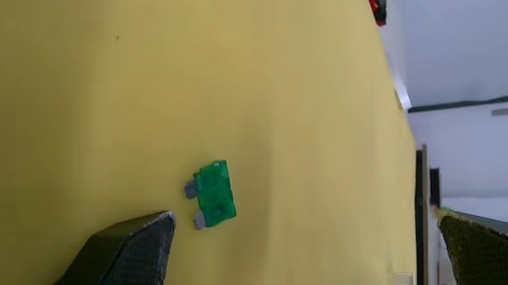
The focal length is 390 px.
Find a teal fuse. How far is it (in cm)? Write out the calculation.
Location: (214, 194)
Endpoints: (203, 166), (215, 226)
Span in pixels = √((215 - 203)² + (226 - 166)²) = 61 px
Actual span ≈ 1.9 cm
Depth = focal length · actual span / span in pixels = 390 · 1.9 / 61 = 12.1 cm
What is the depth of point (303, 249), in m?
0.192
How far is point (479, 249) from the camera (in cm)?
8.0
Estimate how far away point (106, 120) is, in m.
0.090
